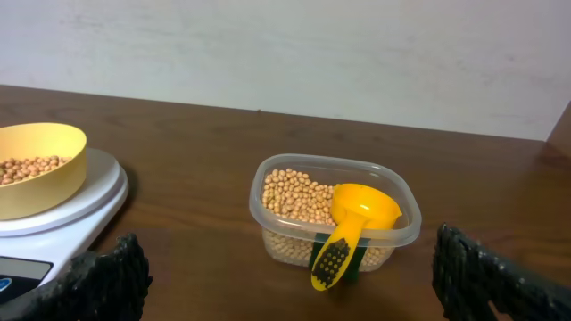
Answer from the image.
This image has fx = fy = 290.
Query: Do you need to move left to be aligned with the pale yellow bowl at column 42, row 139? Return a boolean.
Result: true
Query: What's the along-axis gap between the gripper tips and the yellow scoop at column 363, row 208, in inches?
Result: approx. 6.5in
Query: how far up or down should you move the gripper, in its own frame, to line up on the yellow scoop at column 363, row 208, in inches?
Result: 3.5in down
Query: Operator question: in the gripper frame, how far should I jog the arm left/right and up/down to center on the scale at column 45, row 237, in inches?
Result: 8.6in left and 4.1in down
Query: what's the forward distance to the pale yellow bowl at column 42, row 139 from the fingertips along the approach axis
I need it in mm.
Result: approx. 225mm
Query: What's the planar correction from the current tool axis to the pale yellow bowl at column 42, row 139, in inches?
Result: 10.6in left and 1.6in down
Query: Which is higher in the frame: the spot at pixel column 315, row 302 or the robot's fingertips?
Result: the robot's fingertips
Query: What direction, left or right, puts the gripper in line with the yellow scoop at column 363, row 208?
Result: right
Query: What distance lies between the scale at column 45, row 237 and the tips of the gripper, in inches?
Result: approx. 11.0in
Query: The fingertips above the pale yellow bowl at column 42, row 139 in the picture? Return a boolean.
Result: false
